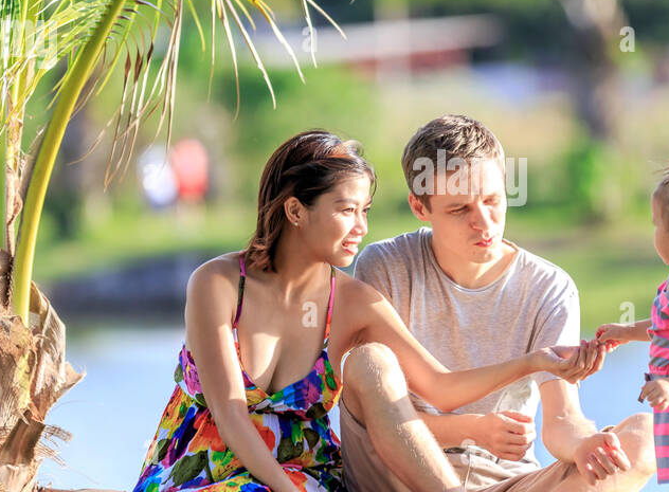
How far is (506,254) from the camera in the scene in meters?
4.39

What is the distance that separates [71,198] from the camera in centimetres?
2456

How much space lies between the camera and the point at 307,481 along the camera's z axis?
426cm

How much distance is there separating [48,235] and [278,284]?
20355mm

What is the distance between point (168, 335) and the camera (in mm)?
20144

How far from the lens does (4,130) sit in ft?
16.4

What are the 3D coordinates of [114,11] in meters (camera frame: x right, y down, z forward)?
(-0.70, -0.76, 4.98)

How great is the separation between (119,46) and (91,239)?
19.3 m

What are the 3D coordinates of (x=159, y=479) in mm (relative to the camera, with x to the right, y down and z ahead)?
(-485, 651, 4322)

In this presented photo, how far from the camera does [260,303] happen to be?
428 cm

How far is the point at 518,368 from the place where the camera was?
4164mm

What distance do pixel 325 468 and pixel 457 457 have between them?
0.38 m

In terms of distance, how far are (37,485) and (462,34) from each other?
30021mm

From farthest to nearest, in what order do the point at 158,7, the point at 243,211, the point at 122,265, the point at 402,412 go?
the point at 243,211 > the point at 122,265 > the point at 158,7 > the point at 402,412

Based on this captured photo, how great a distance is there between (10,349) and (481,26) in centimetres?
3013

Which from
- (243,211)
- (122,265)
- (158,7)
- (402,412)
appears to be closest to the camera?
(402,412)

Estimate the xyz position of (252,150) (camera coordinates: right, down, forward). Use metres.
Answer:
(-1.49, -1.74, 28.08)

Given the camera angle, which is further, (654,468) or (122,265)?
(122,265)

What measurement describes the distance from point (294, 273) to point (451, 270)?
46 centimetres

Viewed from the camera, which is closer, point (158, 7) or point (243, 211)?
point (158, 7)

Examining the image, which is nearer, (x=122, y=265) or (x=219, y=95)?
(x=122, y=265)

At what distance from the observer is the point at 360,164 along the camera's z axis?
4.22 m

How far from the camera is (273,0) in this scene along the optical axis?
31.9 m
